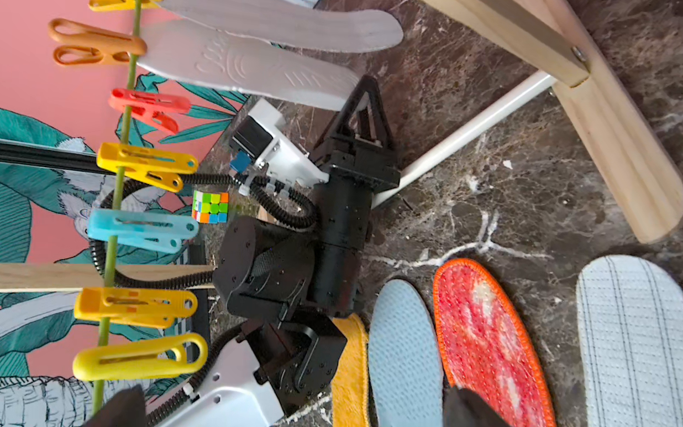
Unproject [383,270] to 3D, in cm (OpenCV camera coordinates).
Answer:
(4.0, 5.4, 39.8)

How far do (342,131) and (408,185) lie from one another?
0.09 meters

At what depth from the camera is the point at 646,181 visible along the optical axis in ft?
0.77

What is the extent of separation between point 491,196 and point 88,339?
0.80 metres

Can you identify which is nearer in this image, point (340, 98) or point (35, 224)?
point (340, 98)

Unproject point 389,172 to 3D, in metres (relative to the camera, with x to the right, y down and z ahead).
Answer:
(0.039, -0.034, 0.327)

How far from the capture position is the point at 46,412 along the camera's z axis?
0.64 metres

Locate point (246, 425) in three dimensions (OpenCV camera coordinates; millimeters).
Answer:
(-82, 165, 312)

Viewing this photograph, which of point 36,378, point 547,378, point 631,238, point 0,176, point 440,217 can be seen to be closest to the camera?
point 631,238

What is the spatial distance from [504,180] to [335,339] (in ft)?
0.60

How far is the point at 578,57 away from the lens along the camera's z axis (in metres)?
0.25

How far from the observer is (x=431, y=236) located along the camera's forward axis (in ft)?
1.17

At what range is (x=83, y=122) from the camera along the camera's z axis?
0.70 m

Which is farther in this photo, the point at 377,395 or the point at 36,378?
the point at 36,378

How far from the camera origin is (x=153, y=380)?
507 millimetres

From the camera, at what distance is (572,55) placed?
0.25 metres

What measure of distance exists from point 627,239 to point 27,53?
0.78m

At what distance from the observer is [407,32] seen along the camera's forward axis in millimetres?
393

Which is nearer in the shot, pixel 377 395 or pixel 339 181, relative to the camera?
pixel 339 181

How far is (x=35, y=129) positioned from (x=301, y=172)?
2.353 ft

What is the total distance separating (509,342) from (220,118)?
67.6 cm

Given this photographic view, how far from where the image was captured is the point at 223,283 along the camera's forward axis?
11.14 inches

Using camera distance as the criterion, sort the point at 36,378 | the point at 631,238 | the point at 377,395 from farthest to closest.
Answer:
the point at 36,378 > the point at 377,395 > the point at 631,238
